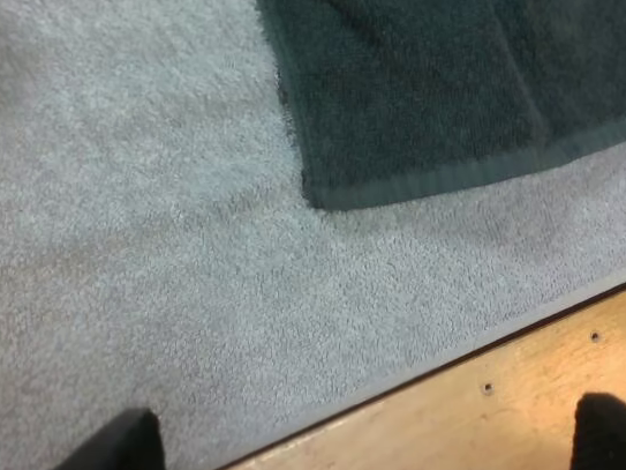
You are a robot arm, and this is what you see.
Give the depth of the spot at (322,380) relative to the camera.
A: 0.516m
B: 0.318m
B
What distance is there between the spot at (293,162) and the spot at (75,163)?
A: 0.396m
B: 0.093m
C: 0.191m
B
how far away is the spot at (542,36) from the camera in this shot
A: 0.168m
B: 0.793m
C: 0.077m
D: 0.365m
D
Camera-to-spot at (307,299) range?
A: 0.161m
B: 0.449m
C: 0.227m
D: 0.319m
D
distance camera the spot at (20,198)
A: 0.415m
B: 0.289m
B
